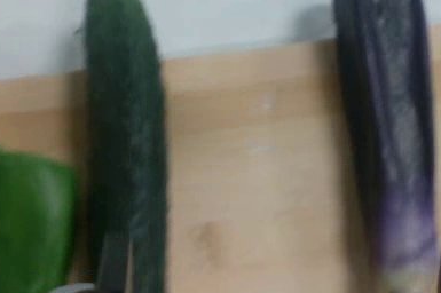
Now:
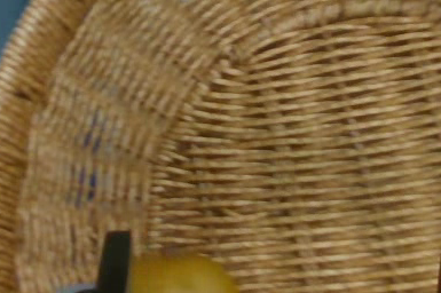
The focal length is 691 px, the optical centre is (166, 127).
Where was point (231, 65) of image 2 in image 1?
out of view
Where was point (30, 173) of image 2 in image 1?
out of view
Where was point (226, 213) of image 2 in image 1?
out of view
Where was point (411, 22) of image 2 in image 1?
out of view
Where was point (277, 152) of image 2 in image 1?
out of view
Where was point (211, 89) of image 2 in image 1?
out of view
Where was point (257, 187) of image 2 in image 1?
out of view
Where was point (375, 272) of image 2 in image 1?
out of view
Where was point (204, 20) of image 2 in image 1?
out of view
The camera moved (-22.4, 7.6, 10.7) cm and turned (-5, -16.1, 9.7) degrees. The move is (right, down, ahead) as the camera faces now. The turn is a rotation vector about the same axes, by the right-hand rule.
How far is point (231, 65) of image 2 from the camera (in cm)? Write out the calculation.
Same point in image 1: out of view, so can't triangulate
Depth by eye ≈ 29.0 cm
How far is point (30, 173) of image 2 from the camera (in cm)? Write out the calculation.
Same point in image 1: out of view, so can't triangulate
Depth by eye ≈ 25.2 cm
